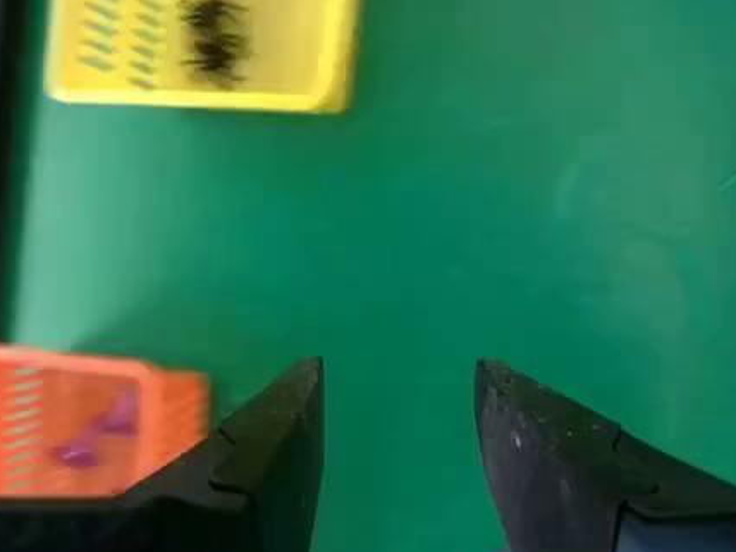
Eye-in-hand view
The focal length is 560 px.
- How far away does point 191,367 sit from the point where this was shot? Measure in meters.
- 0.255 meters
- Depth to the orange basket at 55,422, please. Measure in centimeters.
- 26.6 centimeters
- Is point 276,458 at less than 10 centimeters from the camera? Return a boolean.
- True
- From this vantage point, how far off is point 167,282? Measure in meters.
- 0.258 meters
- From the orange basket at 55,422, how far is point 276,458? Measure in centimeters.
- 25.0 centimeters
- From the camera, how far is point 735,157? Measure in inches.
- 8.0 inches
